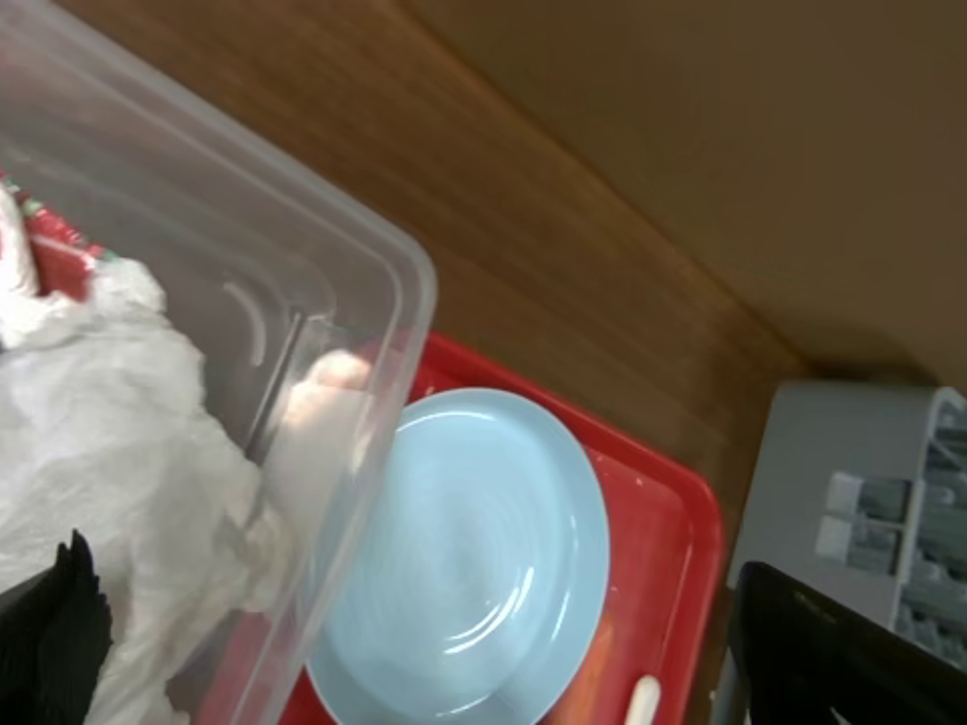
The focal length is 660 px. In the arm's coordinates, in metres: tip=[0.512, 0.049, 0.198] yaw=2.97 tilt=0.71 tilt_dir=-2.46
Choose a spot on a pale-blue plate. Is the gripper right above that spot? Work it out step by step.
Pale-blue plate: pixel (464, 617)
Spot straight below the gripper: (173, 468)
Offset right in the image ≈ 0.148 m
Offset up in the image ≈ -0.084 m
Image right, in the arm's axes = (cos(yaw), sin(yaw)) = (cos(2.97), sin(2.97)) = (-0.985, 0.171)
Image up, in the arm's axes = (-sin(yaw), cos(yaw)) = (-0.171, -0.985)
Move = offset right · image right + offset up · image up = 0.148 · (-0.985, 0.171) + (-0.084) · (-0.171, -0.985) = (-0.131, 0.108) m
Target = tip + move = (0.512, 0.049) + (-0.131, 0.108) = (0.381, 0.157) m
Length of the move = √((-0.131)² + 0.108²) = 0.170 m
Lined up (within 0.02 m)? 0.170 ≥ 0.02, so no
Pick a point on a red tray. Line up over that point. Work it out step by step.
Red tray: pixel (661, 504)
Spot straight below the gripper: (173, 468)
Offset right in the image ≈ 0.302 m
Offset up in the image ≈ -0.036 m
Image right, in the arm's axes = (cos(yaw), sin(yaw)) = (cos(2.97), sin(2.97)) = (-0.985, 0.171)
Image up, in the arm's axes = (-sin(yaw), cos(yaw)) = (-0.171, -0.985)
Move = offset right · image right + offset up · image up = 0.302 · (-0.985, 0.171) + (-0.036) · (-0.171, -0.985) = (-0.291, 0.087) m
Target = tip + move = (0.512, 0.049) + (-0.291, 0.087) = (0.221, 0.136) m
Length of the move = √((-0.291)² + 0.087²) = 0.304 m
Lined up to begin with (within 0.02 m)? 0.304 ≥ 0.02, so no
